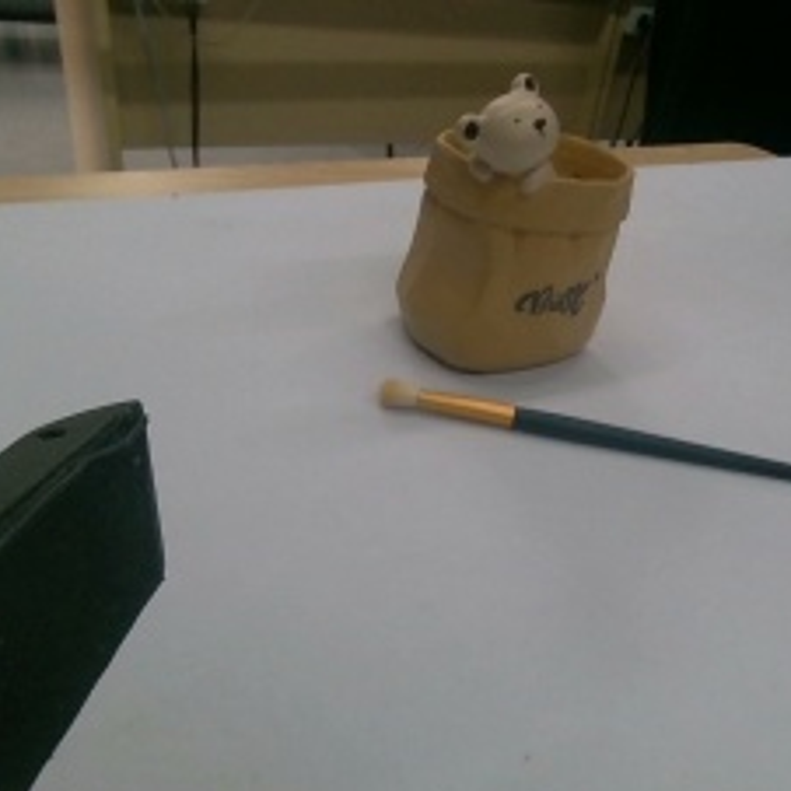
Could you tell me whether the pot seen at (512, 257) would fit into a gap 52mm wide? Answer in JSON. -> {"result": false}
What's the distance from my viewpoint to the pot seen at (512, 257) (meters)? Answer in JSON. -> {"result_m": 0.270}
